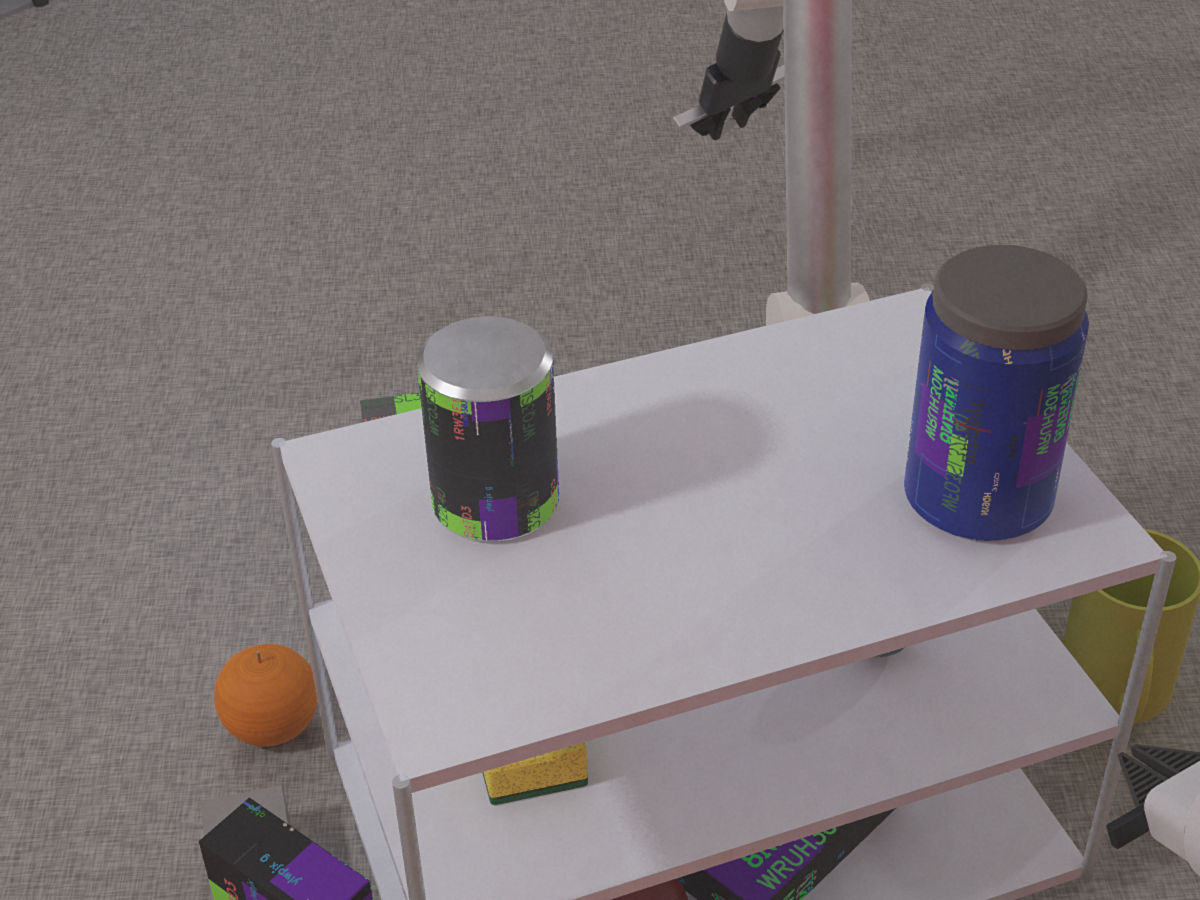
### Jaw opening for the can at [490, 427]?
7.2 cm

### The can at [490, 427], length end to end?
12.6 cm

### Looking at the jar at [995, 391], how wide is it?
8.4 cm

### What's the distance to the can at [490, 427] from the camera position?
95.4 cm

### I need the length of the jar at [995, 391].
16.4 cm

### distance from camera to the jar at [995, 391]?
93.1 cm

